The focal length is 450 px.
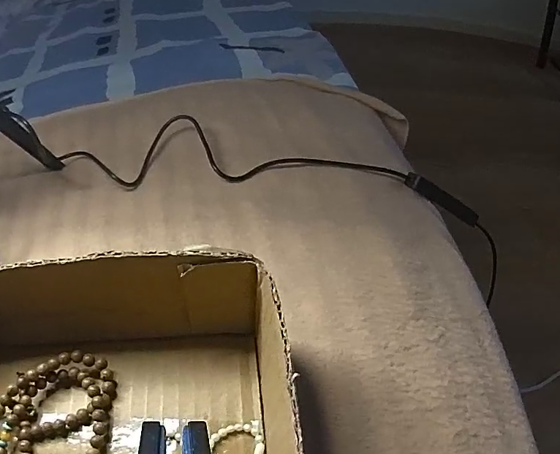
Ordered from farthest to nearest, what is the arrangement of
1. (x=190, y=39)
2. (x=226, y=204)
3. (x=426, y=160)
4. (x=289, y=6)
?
(x=426, y=160) → (x=289, y=6) → (x=190, y=39) → (x=226, y=204)

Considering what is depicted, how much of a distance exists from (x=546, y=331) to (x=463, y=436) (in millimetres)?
585

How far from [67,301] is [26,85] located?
17.79 inches

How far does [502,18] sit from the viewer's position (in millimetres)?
1545

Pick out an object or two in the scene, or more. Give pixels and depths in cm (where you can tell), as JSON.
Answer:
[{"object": "open cardboard box", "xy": [278, 345], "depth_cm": 17.1}, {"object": "long brown wooden bead strand", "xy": [51, 411]}]

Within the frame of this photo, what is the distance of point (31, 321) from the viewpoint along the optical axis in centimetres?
21.0

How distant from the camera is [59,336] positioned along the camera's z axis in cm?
22.0

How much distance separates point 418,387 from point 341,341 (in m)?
0.051

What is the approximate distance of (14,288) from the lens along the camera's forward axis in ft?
0.637

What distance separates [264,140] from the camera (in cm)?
37.8

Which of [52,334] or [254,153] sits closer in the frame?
[52,334]

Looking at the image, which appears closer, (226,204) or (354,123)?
(226,204)

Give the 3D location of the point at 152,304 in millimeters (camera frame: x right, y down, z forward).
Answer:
(-63, 38, 214)

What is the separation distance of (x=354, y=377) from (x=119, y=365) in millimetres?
126

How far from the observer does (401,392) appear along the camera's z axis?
0.224 metres

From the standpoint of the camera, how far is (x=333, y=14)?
1.531 meters

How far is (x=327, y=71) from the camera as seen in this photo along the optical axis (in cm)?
50.1

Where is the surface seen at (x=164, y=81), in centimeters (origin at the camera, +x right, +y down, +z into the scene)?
(-12.2, -16.9, 48.2)
